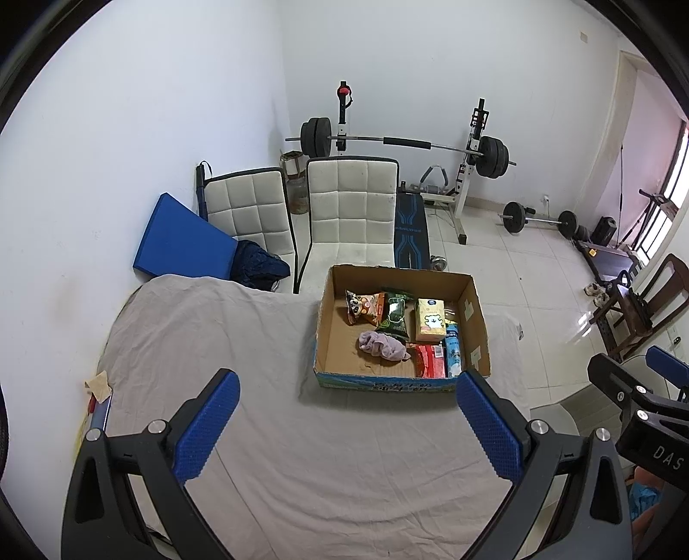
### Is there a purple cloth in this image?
yes

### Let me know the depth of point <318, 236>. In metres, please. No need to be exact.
1.3 m

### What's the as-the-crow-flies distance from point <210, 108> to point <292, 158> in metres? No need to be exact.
1.0 m

